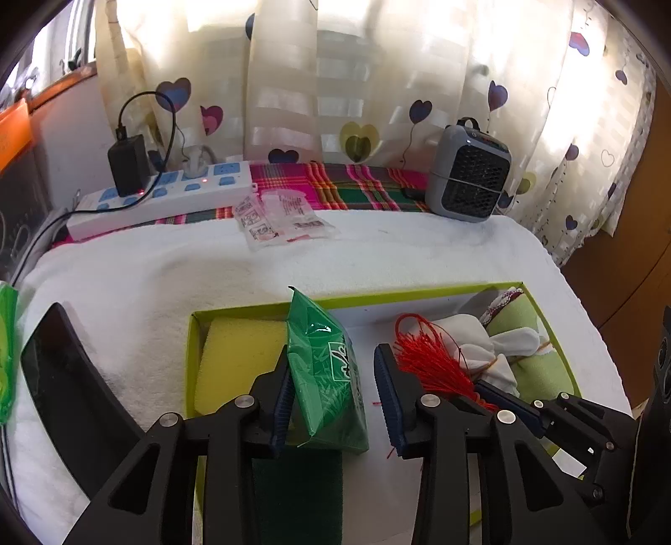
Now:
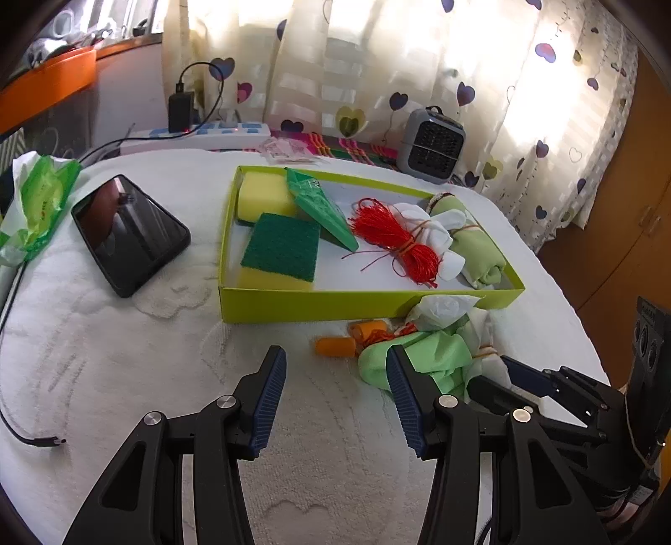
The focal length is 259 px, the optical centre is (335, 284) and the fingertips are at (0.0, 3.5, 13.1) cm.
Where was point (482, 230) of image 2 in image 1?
[554, 349]
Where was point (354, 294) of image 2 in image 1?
out of view
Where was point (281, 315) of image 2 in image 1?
out of view
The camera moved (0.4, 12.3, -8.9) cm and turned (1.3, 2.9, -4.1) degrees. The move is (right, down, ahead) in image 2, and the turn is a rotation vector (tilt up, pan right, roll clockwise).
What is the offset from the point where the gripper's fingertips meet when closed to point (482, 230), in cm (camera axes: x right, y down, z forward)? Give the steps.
Match in image 1: (554, 349)
Lens distortion: too large to triangulate
Depth ~ 24.1 cm
Right of the camera ~ 15.8 cm
Down from the camera ~ -5.8 cm
From the fingertips = (right, down, depth) - fingertips = (15.8, -5.8, 24.1) - (0.0, 3.5, 13.1) = (15.8, -9.3, 11.0) cm
Between the fingers? no
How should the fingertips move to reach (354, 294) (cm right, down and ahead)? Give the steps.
Match in image 1: out of view, so can't triangulate
Depth ~ 14.8 cm
Right of the camera = (x - centre x) * depth / focal length = (354 - 335) * 14.8 / 259 = 1.1 cm
Down from the camera = (y - centre y) * depth / focal length = (294 - 284) * 14.8 / 259 = 0.6 cm
From the fingertips = (right, down, depth) - fingertips = (1.1, 0.6, 14.8) - (0.0, 3.5, 13.1) = (1.1, -2.9, 1.7) cm
Between the fingers? no
